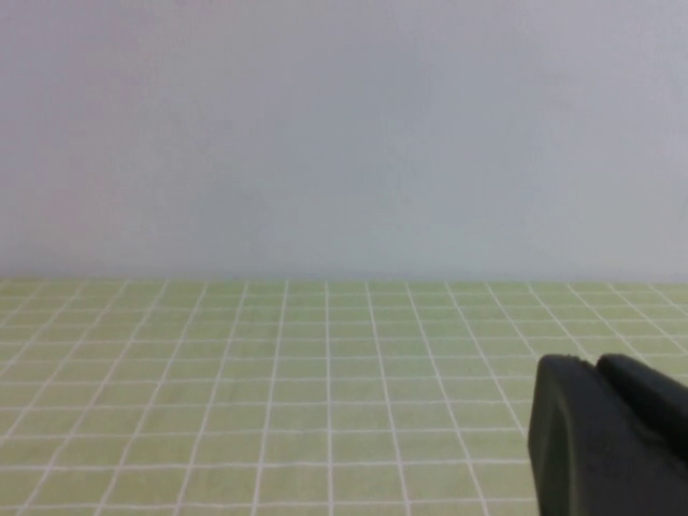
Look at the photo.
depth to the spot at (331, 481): 40 cm
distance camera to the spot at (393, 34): 62 cm
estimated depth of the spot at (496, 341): 59 cm
